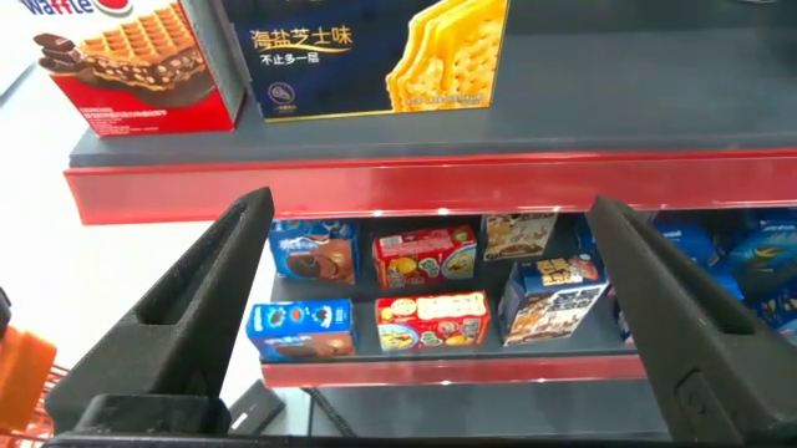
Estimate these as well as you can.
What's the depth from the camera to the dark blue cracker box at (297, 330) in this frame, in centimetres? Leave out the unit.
50

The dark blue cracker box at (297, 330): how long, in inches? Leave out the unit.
5

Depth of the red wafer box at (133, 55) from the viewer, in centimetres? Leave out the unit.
22

